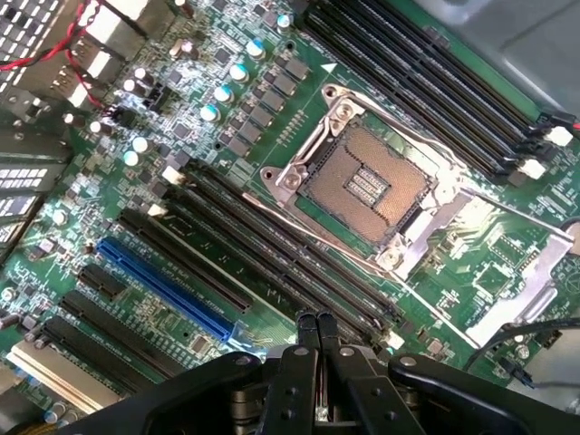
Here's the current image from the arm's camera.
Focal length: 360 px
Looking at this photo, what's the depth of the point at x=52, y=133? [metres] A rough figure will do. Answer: roughly 0.19 m
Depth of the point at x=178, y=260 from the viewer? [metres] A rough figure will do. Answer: roughly 0.20 m
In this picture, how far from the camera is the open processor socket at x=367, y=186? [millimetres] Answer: roughly 198 mm
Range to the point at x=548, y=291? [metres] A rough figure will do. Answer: roughly 0.14 m
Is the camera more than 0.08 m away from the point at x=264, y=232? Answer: yep
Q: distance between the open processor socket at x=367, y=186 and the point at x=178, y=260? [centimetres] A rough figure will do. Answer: roughly 11 cm
